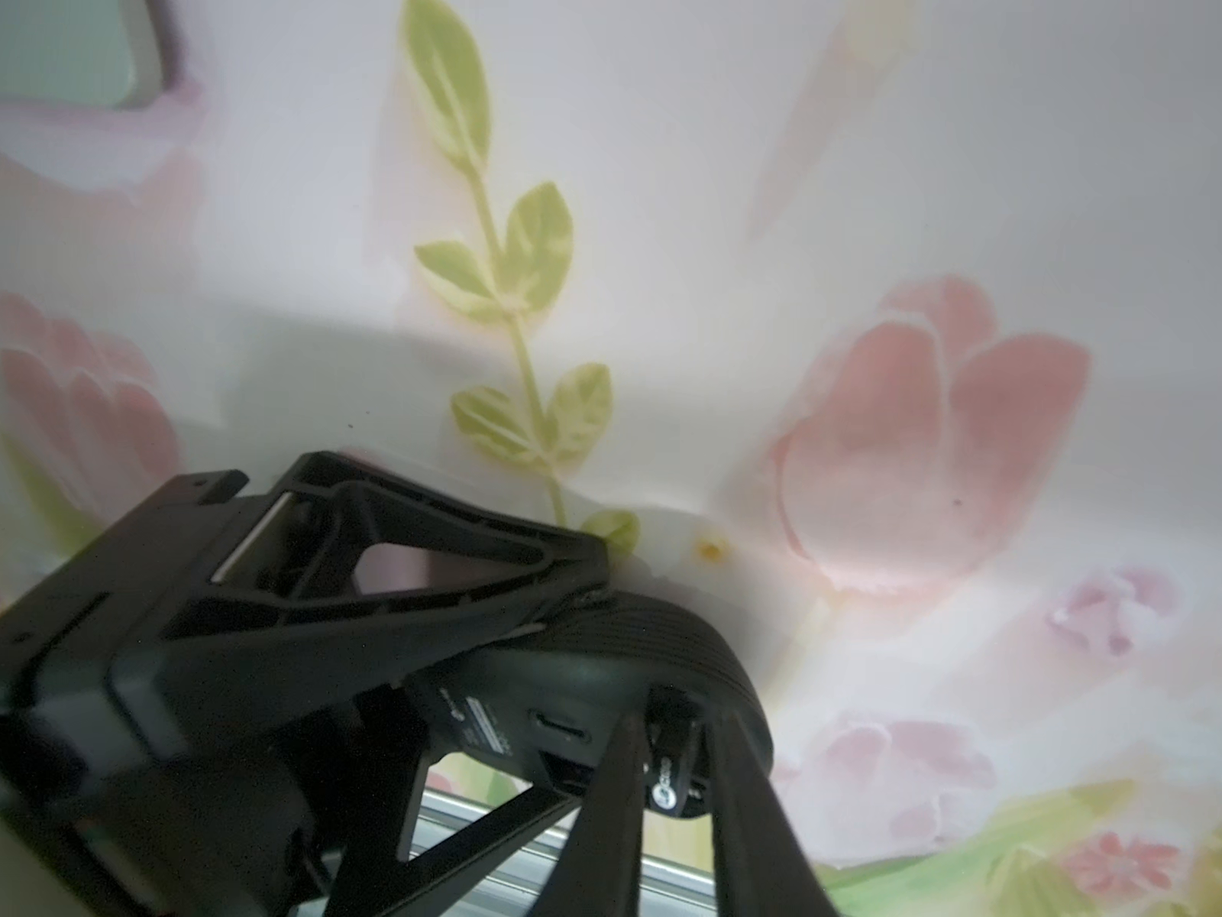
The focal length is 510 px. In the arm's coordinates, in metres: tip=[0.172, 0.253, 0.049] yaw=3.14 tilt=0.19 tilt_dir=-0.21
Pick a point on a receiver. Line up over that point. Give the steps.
Receiver: at (667, 785)
Spot straight below the gripper: (685, 693)
Gap right in the image ≈ -0.002 m
Gap up in the image ≈ -0.014 m
Image right, in the arm's axes = (cos(yaw), sin(yaw)) = (cos(3.14), sin(3.14)) = (-1.000, 0.002)
Image up, in the arm's axes = (-sin(yaw), cos(yaw)) = (-0.002, -1.000)
Move = gap right * image right + gap up * image up = -0.002 * (-1.000, 0.002) + (-0.014) * (-0.002, -1.000) = (0.002, 0.014) m
Goal = tip + move = (0.172, 0.253) + (0.002, 0.014) = (0.174, 0.267) m
Length of the move = sqrt(0.002^2 + 0.014^2) = 0.014 m
Lined up before moving (within 0.02 m)? 0.014 < 0.02, so yes
